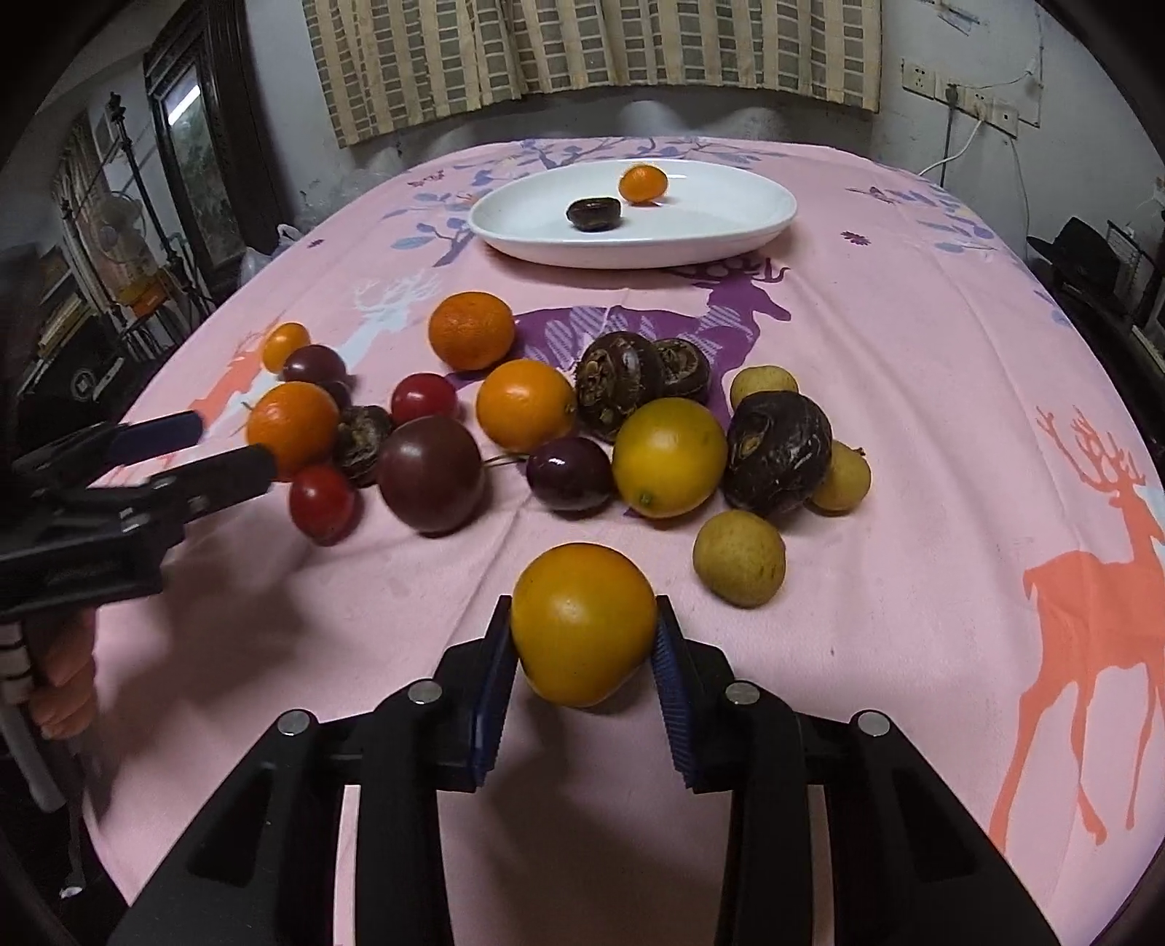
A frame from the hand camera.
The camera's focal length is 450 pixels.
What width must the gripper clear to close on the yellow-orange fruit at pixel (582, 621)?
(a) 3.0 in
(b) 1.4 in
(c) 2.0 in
(b) 1.4 in
